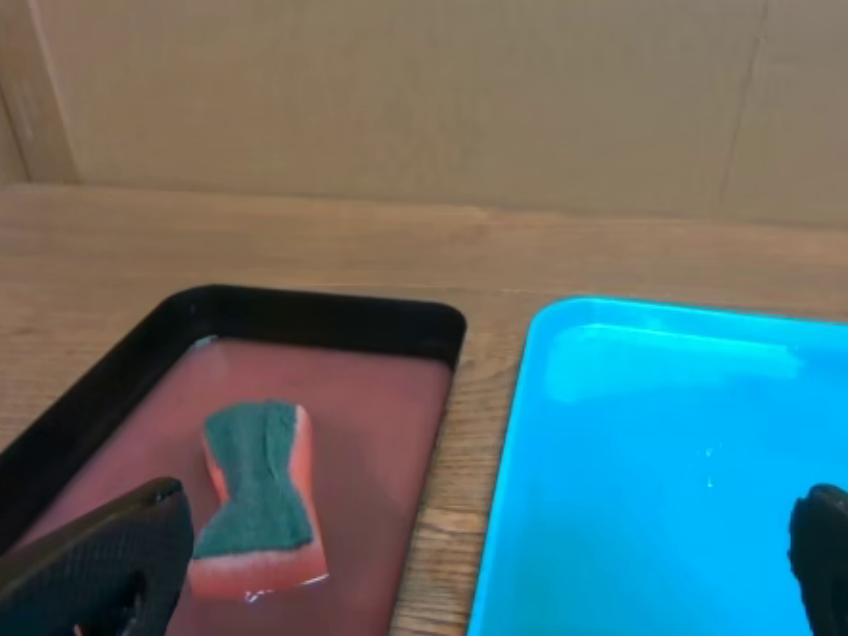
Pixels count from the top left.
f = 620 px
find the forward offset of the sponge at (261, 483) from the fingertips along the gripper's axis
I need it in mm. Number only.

137

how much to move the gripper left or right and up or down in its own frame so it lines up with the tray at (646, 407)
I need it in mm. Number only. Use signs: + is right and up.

88, -147

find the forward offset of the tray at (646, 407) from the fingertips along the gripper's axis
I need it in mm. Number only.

226

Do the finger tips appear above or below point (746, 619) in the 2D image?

above

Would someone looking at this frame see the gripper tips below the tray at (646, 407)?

yes

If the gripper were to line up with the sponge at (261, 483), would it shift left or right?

left

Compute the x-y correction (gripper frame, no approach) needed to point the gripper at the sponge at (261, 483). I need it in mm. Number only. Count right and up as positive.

-102, -123

